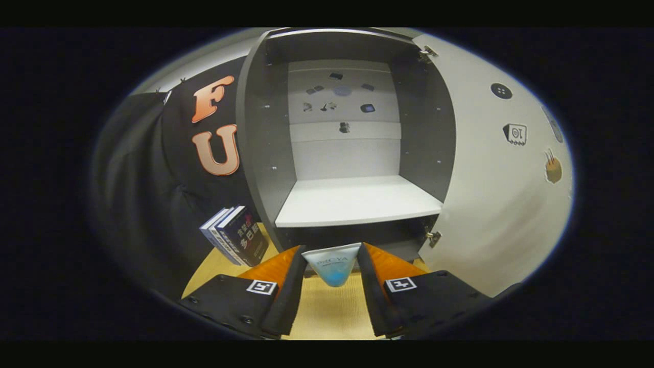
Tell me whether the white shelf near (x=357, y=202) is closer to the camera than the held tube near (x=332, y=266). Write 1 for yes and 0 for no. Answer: 0
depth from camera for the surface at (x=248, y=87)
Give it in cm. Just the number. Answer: 19.9
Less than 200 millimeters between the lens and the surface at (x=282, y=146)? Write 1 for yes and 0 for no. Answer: 0
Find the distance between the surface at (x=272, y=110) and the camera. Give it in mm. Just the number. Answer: 332
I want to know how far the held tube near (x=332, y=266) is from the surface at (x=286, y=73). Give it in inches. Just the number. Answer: 23.2
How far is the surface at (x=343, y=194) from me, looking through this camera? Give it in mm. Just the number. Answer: 445
